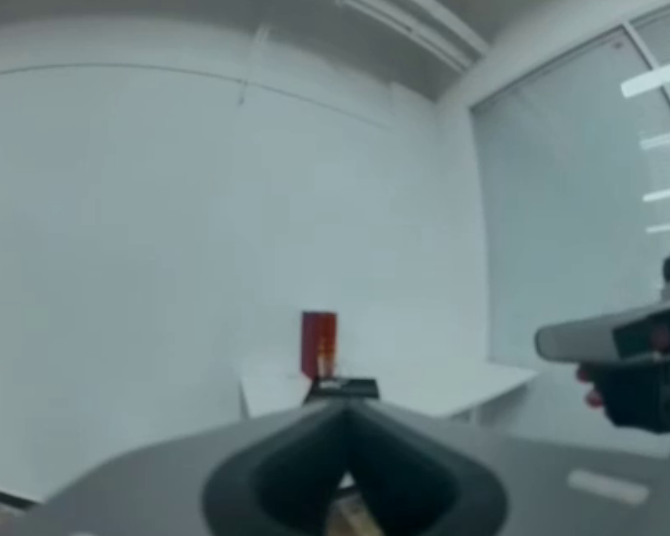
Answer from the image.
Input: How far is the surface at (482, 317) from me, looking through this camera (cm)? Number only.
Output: 123.0
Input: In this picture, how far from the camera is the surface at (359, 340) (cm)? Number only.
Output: 117.6
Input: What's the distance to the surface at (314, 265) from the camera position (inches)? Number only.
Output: 44.2
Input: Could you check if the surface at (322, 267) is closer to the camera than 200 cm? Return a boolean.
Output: true
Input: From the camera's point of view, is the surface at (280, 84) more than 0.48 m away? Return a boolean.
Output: true
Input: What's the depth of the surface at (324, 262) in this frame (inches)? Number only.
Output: 45.1
